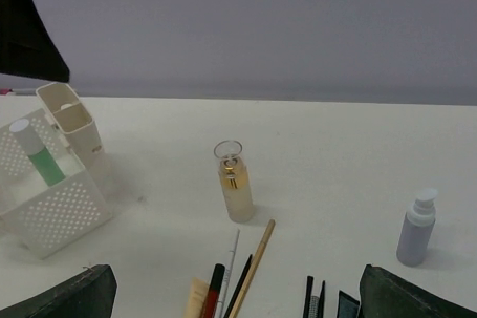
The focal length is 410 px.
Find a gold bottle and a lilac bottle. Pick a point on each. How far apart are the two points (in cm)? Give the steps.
Gold bottle: pixel (236, 183), depth ≈ 51.5 cm
Lilac bottle: pixel (415, 229), depth ≈ 43.8 cm
Gap across the image ≈ 19.8 cm
Depth gap = 51.5 - 43.8 = 7.7 cm
Straight-line distance = √(gap across the image² + depth gap²) = √(19.8² + 7.7²) = 21.2 cm
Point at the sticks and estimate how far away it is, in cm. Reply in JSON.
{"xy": [240, 298], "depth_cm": 48.5}
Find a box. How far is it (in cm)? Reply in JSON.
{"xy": [49, 212], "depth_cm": 54.1}
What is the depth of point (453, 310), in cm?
9.7
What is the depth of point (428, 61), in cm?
65.3
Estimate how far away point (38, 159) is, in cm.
62.4
